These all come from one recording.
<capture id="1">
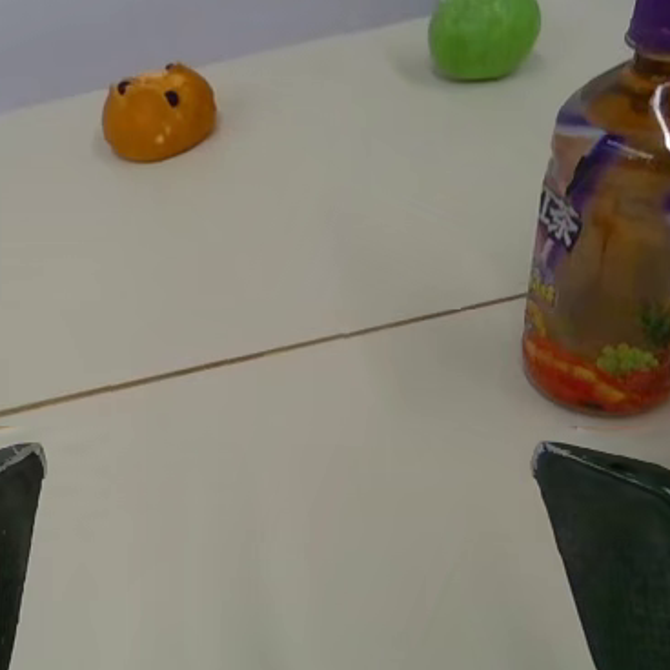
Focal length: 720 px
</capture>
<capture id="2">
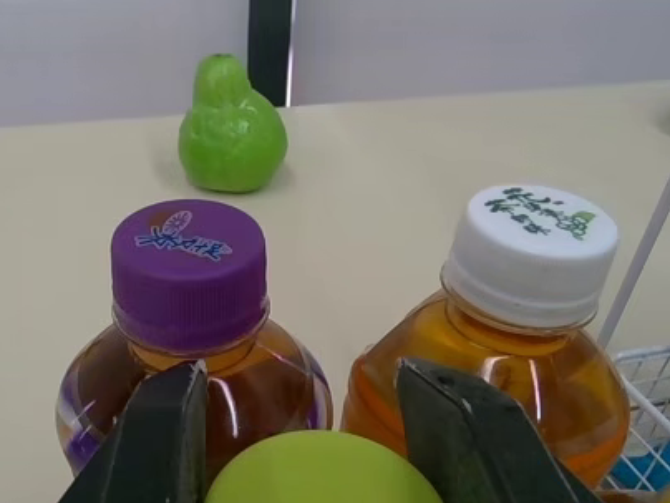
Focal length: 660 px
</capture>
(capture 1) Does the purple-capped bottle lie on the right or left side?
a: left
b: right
b
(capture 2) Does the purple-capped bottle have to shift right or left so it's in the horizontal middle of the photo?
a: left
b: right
b
